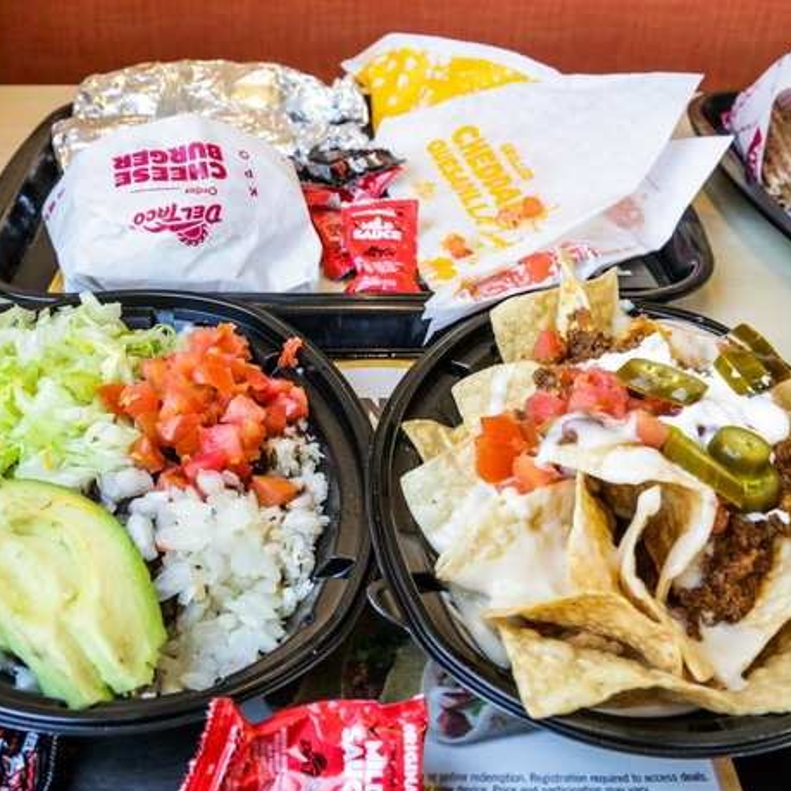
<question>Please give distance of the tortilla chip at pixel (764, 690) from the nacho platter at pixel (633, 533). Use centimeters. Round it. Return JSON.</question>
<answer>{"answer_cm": 7}</answer>
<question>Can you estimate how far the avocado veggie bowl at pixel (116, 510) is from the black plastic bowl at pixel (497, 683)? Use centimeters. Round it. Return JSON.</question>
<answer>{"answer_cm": 16}</answer>
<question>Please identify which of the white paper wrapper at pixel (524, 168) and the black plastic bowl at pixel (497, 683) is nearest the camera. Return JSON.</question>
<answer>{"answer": "black plastic bowl"}</answer>
